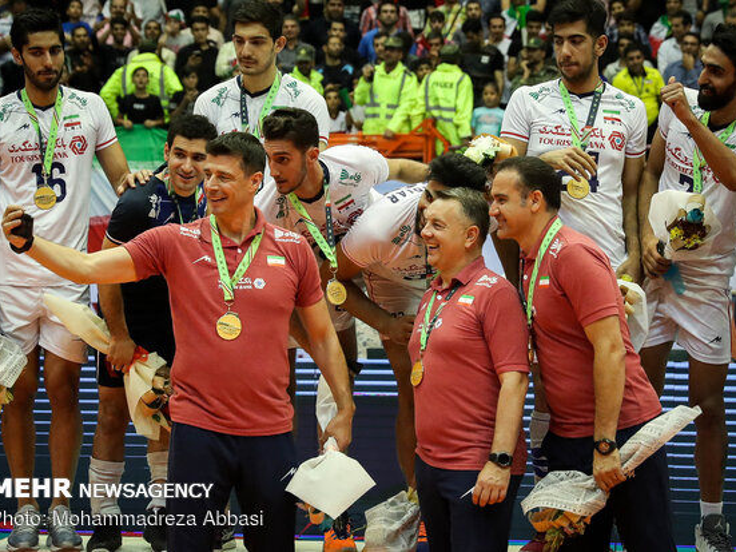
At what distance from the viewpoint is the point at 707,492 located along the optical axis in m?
5.45

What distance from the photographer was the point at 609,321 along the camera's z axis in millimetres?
4059

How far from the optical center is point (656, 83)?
510 inches

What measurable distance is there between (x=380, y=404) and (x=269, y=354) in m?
3.45

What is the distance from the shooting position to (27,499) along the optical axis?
5644mm

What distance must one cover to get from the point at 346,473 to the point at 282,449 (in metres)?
0.28

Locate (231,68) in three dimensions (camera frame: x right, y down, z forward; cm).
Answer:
(-183, -278, 1399)

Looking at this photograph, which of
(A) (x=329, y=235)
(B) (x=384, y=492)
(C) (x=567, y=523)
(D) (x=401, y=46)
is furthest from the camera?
(D) (x=401, y=46)

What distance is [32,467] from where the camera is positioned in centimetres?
577

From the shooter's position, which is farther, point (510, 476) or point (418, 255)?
point (418, 255)

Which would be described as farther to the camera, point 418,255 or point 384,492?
point 384,492

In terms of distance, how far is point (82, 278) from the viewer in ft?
13.4

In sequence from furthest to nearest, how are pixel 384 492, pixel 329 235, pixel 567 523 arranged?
pixel 384 492 → pixel 329 235 → pixel 567 523

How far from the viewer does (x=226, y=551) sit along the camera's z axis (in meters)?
5.60

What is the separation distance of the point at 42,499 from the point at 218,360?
117 inches

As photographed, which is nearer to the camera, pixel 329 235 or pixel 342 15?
pixel 329 235

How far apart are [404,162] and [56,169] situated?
195 centimetres

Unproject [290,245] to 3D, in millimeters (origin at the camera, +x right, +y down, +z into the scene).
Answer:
(-326, -129, 4382)

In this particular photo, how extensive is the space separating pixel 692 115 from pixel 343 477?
234cm

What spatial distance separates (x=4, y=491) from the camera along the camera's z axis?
6284 mm

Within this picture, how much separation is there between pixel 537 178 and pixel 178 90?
1026 centimetres

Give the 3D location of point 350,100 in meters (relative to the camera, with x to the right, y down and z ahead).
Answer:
(-0.24, -2.47, 14.70)

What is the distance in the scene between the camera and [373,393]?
7.66 meters
